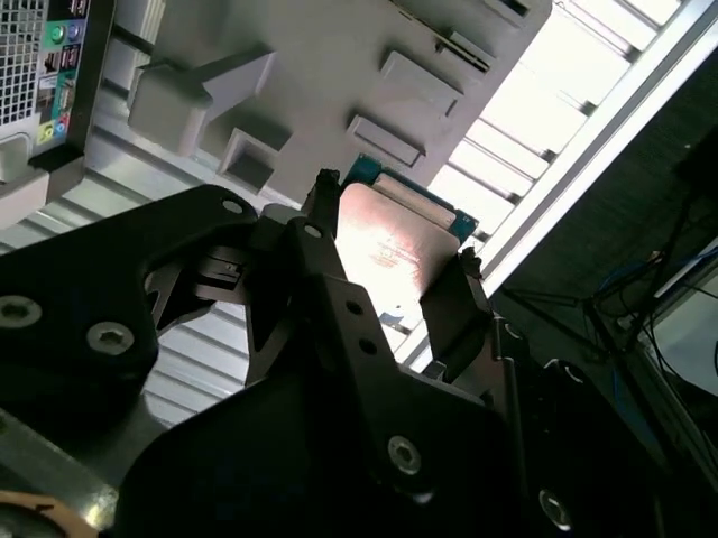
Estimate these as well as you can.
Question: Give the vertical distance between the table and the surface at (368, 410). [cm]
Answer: Measured up from the table, the surface at (368, 410) is at 28.4 centimetres.

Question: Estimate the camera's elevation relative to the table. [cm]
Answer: The camera is 32.7 centimetres above the table.

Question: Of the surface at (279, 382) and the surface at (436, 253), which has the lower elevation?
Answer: The one that's lower is the surface at (436, 253).

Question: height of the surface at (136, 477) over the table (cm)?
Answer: The surface at (136, 477) is 29.9 centimetres above the table.

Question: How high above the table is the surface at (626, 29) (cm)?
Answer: The surface at (626, 29) is 0.0 centimetres above the table.

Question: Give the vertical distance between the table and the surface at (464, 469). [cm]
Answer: Measured up from the table, the surface at (464, 469) is at 28.5 centimetres.

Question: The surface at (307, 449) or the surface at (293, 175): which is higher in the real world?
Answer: Of the surface at (307, 449) and the surface at (293, 175), the surface at (307, 449) is higher.

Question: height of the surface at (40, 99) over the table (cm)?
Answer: Measured up from the table, the surface at (40, 99) is at 4.2 centimetres.

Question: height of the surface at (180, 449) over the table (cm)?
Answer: Relative to the table, the height of the surface at (180, 449) is 29.5 centimetres.

